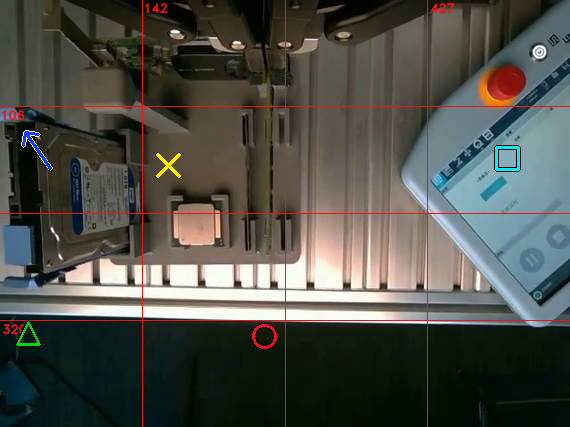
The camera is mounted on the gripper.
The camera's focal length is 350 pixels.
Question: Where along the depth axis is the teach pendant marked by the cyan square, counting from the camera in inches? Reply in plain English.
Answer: Depth: 13.2 in.

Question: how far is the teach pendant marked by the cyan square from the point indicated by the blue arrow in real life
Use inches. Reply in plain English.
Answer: It's about 15.6 in.

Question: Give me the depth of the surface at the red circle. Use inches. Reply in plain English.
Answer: 48.9 in, roughly.

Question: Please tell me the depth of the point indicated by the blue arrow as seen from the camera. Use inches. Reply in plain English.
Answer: Maybe 8.8 in.

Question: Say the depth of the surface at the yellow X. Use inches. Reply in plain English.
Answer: 14.6 in from the camera.

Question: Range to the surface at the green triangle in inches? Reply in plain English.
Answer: It's about 51.1 in away.

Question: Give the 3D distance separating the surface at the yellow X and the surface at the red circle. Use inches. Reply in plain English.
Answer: Around 39.6 in.

